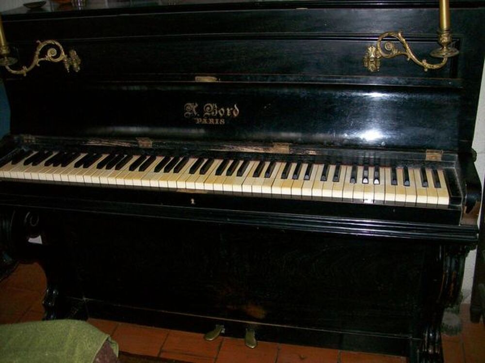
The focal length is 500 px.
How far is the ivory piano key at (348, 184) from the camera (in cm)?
119.8
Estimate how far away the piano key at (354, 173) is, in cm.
120.6
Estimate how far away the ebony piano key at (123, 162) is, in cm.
134.5
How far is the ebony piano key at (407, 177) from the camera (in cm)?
118.7
